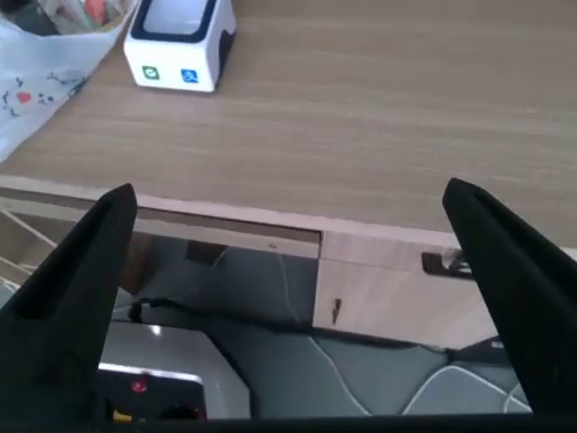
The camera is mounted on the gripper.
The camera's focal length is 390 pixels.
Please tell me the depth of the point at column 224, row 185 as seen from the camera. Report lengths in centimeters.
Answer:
38.6
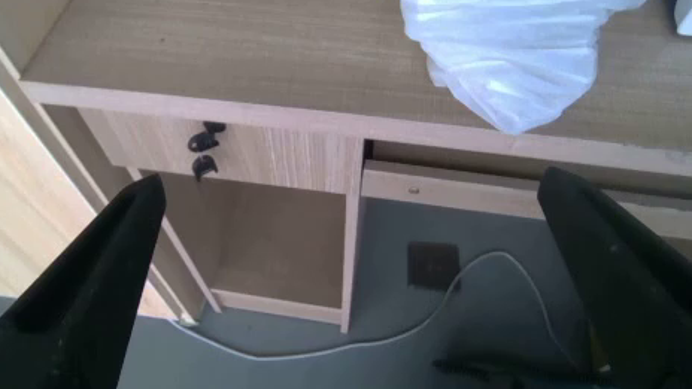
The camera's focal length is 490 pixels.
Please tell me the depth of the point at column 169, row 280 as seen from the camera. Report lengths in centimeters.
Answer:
82.6
